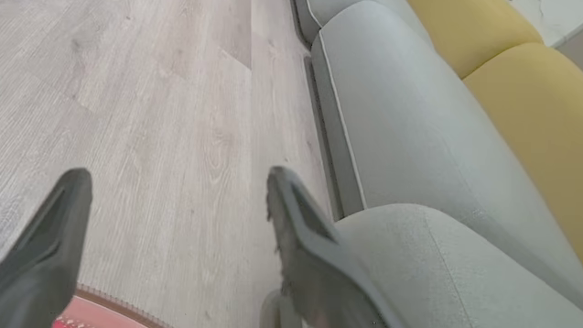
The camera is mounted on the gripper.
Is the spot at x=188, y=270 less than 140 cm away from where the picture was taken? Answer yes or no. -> yes
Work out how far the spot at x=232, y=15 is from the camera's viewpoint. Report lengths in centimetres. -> 160.9 cm
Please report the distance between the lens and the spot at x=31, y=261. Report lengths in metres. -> 0.081 m
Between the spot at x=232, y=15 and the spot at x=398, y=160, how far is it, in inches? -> 33.1 in
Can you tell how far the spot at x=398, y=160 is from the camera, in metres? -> 1.159 m
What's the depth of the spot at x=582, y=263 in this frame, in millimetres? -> 1363 mm
